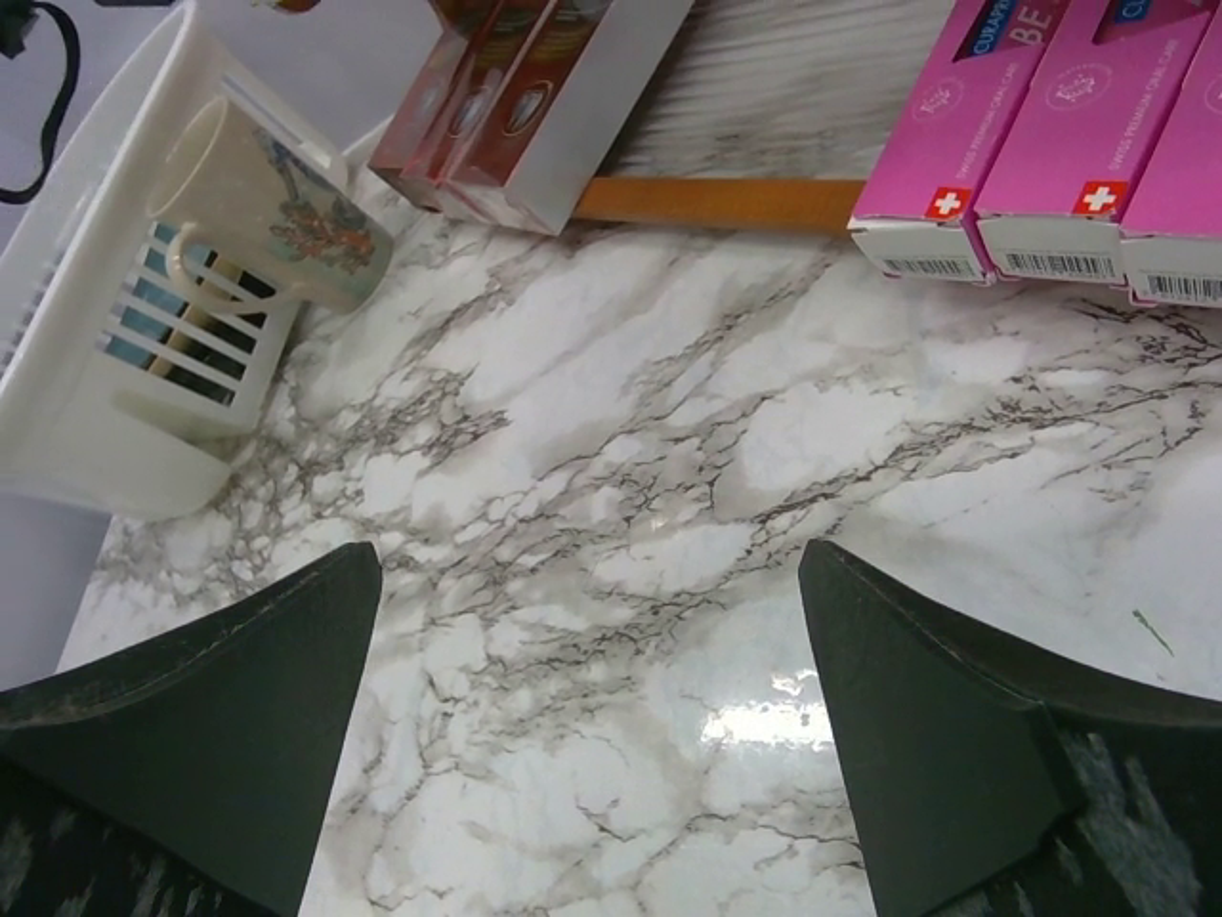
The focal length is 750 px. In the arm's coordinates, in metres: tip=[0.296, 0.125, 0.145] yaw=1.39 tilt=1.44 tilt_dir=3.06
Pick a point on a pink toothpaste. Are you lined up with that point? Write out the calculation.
Pink toothpaste: at (1104, 86)
Spot straight below the gripper: (845, 689)
Gap right in the image ≈ 0.122 m
Gap up in the image ≈ 0.127 m
Image right, in the arm's axes = (cos(yaw), sin(yaw)) = (cos(1.39), sin(1.39)) = (0.180, 0.984)
Image up, in the arm's axes = (-sin(yaw), cos(yaw)) = (-0.984, 0.180)
Move = gap right × image right + gap up × image up = 0.122 × (0.180, 0.984) + 0.127 × (-0.984, 0.180) = (-0.103, 0.143) m
New position = tip + move = (0.296, 0.125) + (-0.103, 0.143) = (0.193, 0.268) m
Distance to move = √((-0.103)² + 0.143²) = 0.176 m
Lined up (within 0.02 m)? 0.176 ≥ 0.02, so no
